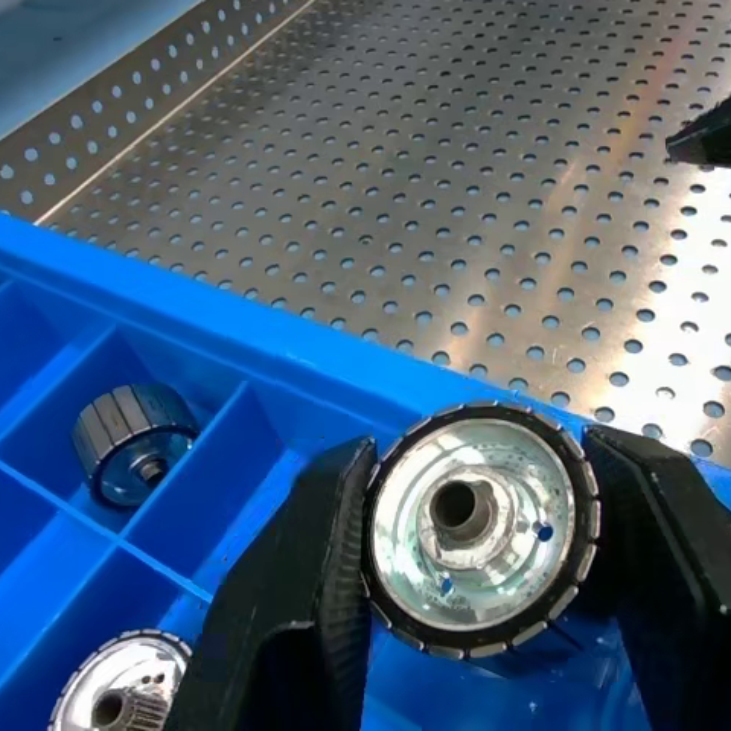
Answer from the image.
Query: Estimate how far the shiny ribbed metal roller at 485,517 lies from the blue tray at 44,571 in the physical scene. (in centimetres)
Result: 16.0 centimetres.
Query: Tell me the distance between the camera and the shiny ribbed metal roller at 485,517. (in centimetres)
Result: 8.5 centimetres.
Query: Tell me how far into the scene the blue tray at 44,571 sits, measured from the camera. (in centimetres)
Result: 17.9 centimetres.
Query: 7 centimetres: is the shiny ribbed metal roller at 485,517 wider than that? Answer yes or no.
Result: No.
